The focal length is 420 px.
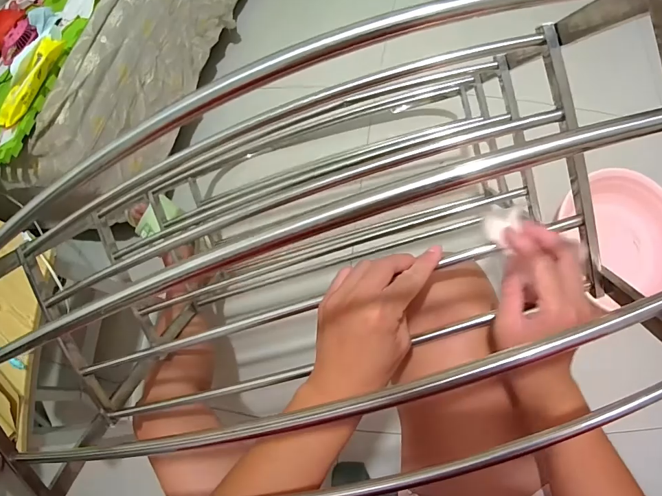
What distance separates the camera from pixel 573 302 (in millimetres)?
260

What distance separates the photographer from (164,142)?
3.069ft

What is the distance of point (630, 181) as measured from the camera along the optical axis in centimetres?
75.2

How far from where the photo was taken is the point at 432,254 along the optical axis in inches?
12.85

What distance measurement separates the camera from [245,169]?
3.584 feet

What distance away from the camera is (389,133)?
0.969 meters

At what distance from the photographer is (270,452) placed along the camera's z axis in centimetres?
27.9
